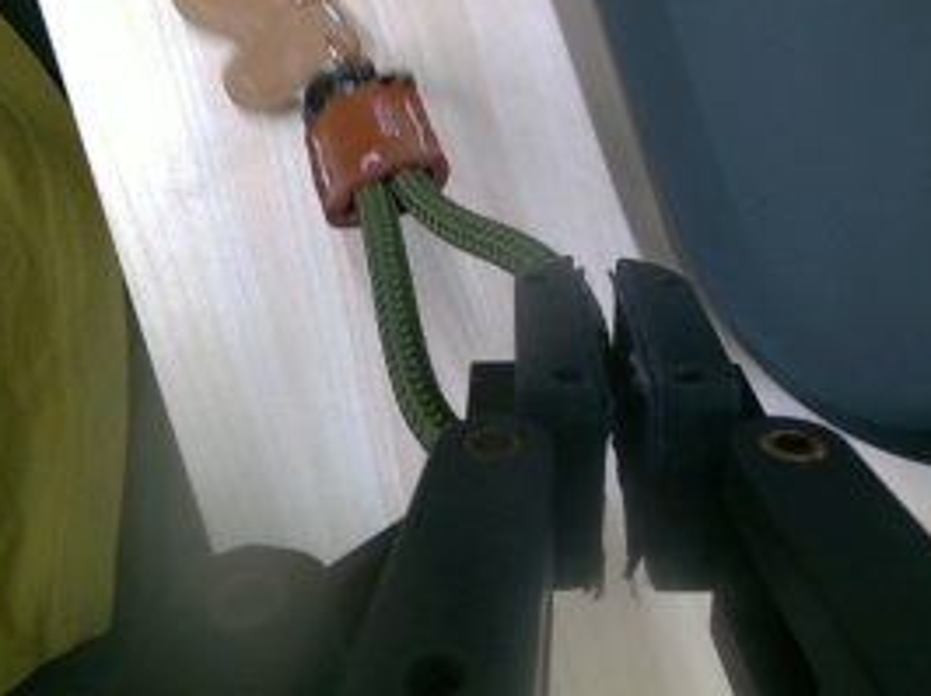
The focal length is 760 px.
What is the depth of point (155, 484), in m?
0.277
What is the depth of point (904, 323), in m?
0.187
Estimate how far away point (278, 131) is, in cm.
19.5
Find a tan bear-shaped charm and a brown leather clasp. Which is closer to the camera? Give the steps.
Tan bear-shaped charm: pixel (246, 5), depth ≈ 19.0 cm
Brown leather clasp: pixel (372, 148), depth ≈ 15.8 cm
Compare the depths: 15.8 < 19.0
Answer: brown leather clasp
